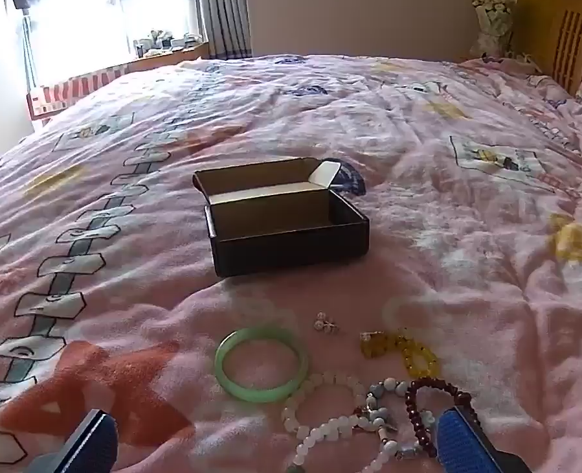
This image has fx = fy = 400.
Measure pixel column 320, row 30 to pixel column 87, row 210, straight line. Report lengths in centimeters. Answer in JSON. {"value_cm": 194.8}
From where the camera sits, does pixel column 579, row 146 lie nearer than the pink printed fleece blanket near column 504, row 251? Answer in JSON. {"value": false}
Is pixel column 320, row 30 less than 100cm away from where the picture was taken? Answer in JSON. {"value": false}
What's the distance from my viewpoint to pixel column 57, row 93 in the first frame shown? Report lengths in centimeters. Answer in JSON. {"value_cm": 210.0}
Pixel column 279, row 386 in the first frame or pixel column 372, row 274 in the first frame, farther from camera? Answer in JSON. {"value": "pixel column 372, row 274 in the first frame"}
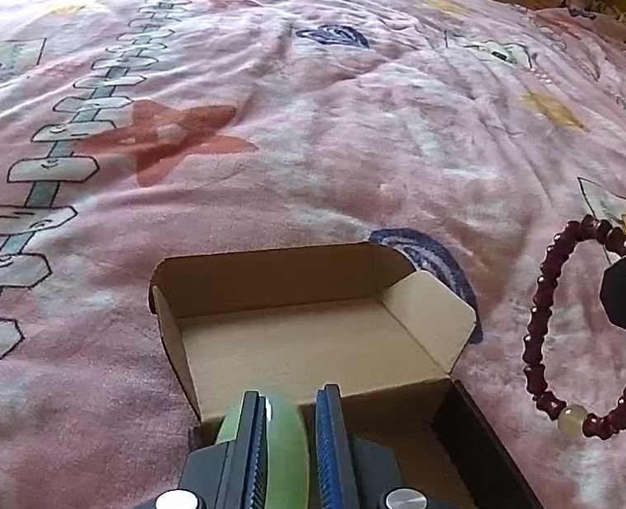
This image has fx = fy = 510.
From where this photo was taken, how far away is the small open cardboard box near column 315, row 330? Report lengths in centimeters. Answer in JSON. {"value_cm": 31.1}
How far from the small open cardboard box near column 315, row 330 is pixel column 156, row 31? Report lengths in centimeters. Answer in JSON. {"value_cm": 58.6}
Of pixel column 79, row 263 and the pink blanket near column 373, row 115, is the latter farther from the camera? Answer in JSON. {"value": true}
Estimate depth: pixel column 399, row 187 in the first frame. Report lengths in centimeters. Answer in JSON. {"value_cm": 56.5}
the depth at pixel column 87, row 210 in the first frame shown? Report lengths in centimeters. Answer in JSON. {"value_cm": 51.8}
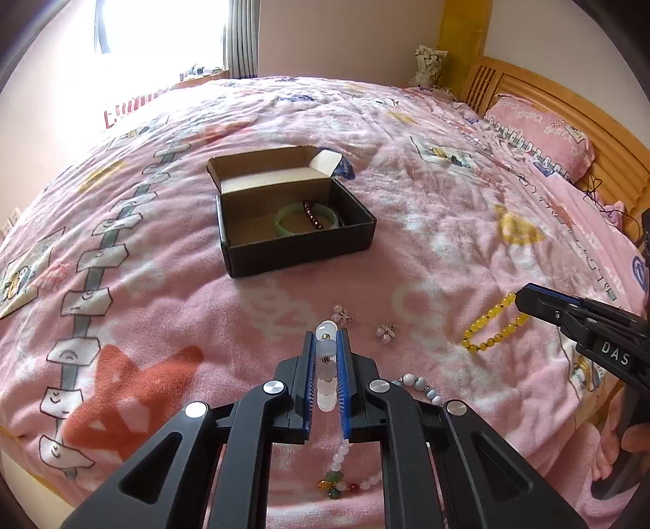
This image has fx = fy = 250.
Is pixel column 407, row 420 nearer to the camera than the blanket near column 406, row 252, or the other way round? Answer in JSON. {"value": "pixel column 407, row 420"}
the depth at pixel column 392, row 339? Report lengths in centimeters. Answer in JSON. {"value_cm": 21.1}
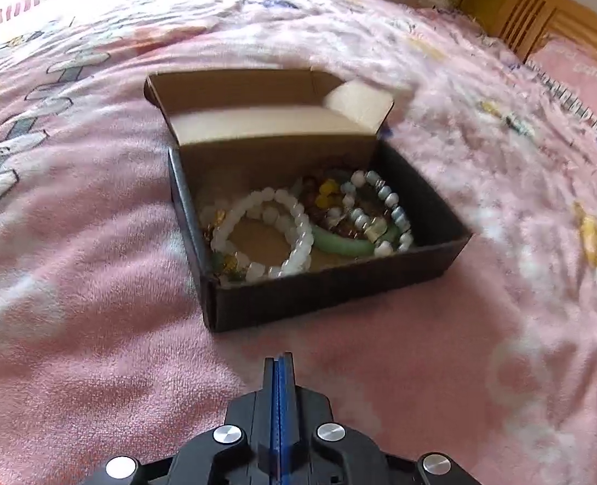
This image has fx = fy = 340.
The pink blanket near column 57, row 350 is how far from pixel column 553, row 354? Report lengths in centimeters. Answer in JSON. {"value_cm": 29.9}
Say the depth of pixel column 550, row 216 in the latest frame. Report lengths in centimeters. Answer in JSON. {"value_cm": 30.5}
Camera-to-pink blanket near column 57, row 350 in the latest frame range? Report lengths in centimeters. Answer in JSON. {"value_cm": 12.1}
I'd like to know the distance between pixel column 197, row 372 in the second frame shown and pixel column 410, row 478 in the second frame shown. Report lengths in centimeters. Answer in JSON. {"value_cm": 13.0}
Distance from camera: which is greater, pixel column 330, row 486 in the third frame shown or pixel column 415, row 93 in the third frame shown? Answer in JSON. {"value": "pixel column 415, row 93 in the third frame shown"}
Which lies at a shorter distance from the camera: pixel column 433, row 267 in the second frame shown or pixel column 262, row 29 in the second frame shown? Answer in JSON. {"value": "pixel column 433, row 267 in the second frame shown"}
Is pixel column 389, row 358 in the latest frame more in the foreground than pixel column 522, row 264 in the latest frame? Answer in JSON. {"value": true}
